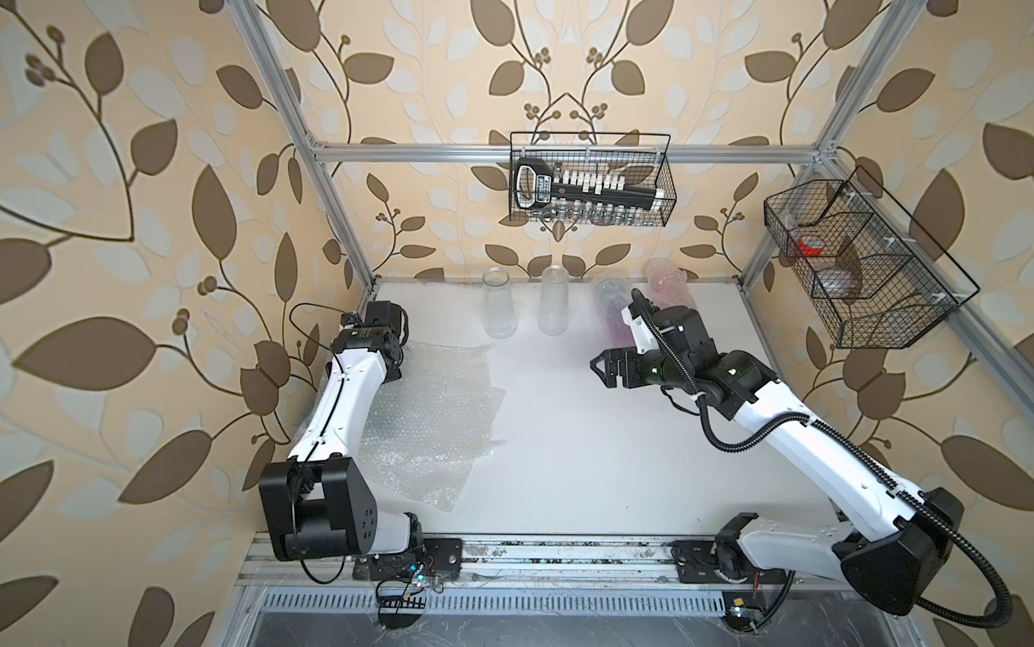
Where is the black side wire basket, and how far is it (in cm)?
(852, 249), 81.6 cm
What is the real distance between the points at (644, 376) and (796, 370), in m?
0.68
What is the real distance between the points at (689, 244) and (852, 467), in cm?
83.2
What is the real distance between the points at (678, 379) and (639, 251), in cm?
67.5
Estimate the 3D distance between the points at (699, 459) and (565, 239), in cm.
66.6
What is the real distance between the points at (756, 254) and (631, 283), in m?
0.37
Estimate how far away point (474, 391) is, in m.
0.97
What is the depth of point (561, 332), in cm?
109.9
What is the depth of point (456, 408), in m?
0.95
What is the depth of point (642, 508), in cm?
82.2
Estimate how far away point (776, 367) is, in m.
1.09
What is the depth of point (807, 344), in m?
1.01
